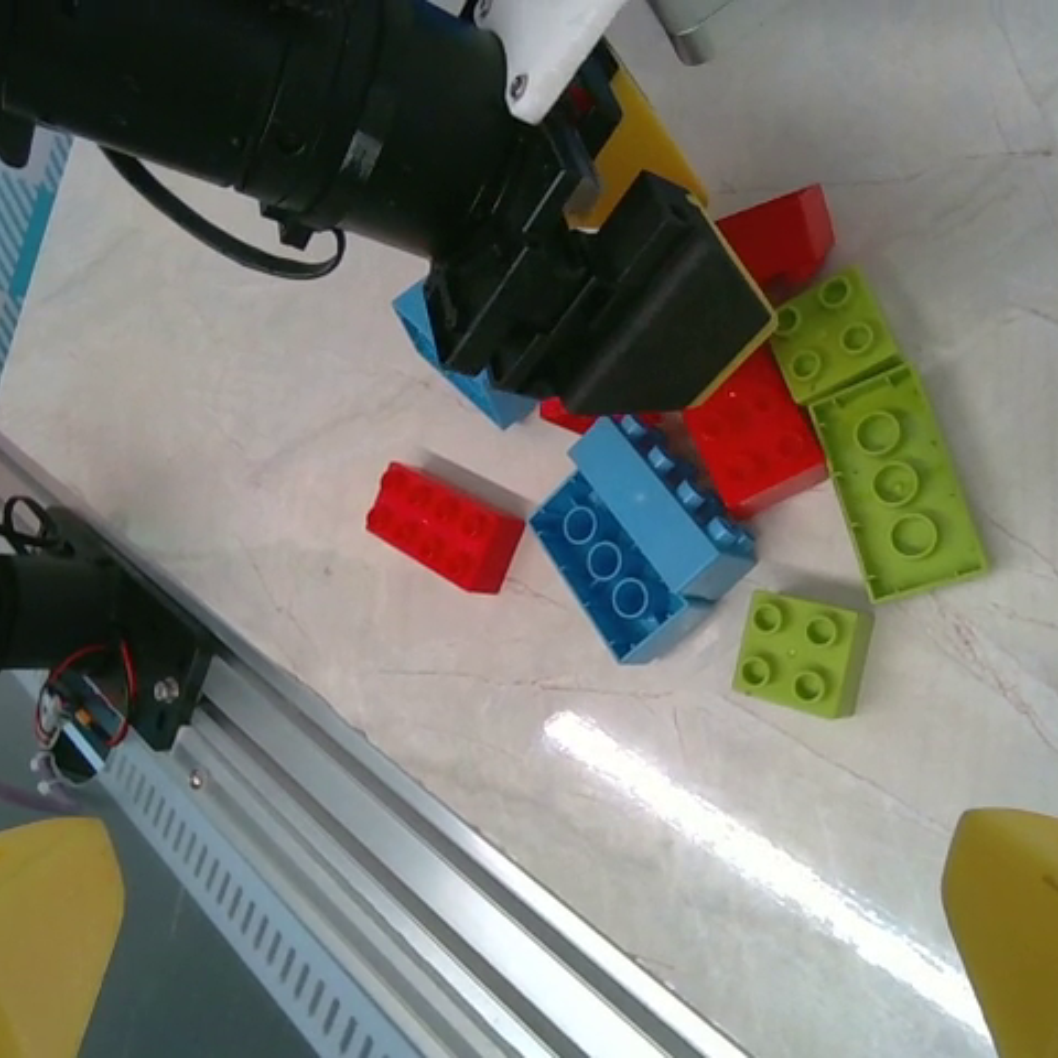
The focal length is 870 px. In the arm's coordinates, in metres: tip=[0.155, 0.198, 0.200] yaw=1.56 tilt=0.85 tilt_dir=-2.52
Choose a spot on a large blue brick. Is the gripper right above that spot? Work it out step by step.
Large blue brick: pixel (679, 523)
Spot straight below the gripper: (904, 755)
Error right in the image: about -0.052 m
Error up in the image: about 0.069 m
Image right, in the arm's axes = (cos(yaw), sin(yaw)) = (cos(1.56), sin(1.56)) = (0.011, 1.000)
Image up, in the arm's axes = (-sin(yaw), cos(yaw)) = (-1.000, 0.011)
Move = error right * image right + error up * image up = -0.052 * (0.011, 1.000) + 0.069 * (-1.000, 0.011) = (-0.070, -0.051) m
Goal = tip + move = (0.155, 0.198) + (-0.070, -0.051) = (0.085, 0.147) m
Distance to move = sqrt((-0.070)^2 + (-0.051)^2) = 0.087 m
Lined up (within 0.02 m)? 0.087 >= 0.02, so no
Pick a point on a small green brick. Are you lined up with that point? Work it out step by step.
Small green brick: pixel (801, 660)
Spot straight below the gripper: (904, 755)
Error right in the image: about -0.022 m
Error up in the image: about 0.028 m
Image right, in the arm's axes = (cos(yaw), sin(yaw)) = (cos(1.56), sin(1.56)) = (0.011, 1.000)
Image up, in the arm's axes = (-sin(yaw), cos(yaw)) = (-1.000, 0.011)
Move = error right * image right + error up * image up = -0.022 * (0.011, 1.000) + 0.028 * (-1.000, 0.011) = (-0.028, -0.022) m
Goal = tip + move = (0.155, 0.198) + (-0.028, -0.022) = (0.127, 0.176) m
Distance to move = sqrt((-0.028)^2 + (-0.022)^2) = 0.036 m
Lined up (within 0.02 m)? 0.036 >= 0.02, so no
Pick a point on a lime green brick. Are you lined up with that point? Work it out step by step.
Lime green brick: pixel (913, 530)
Spot straight below the gripper: (904, 755)
Error right in the image: about 0.010 m
Error up in the image: about 0.063 m
Image right, in the arm's axes = (cos(yaw), sin(yaw)) = (cos(1.56), sin(1.56)) = (0.011, 1.000)
Image up, in the arm's axes = (-sin(yaw), cos(yaw)) = (-1.000, 0.011)
Move = error right * image right + error up * image up = 0.010 * (0.011, 1.000) + 0.063 * (-1.000, 0.011) = (-0.063, 0.011) m
Goal = tip + move = (0.155, 0.198) + (-0.063, 0.011) = (0.092, 0.209) m
Distance to move = sqrt((-0.063)^2 + 0.011^2) = 0.064 m
Lined up (within 0.02 m)? 0.064 >= 0.02, so no
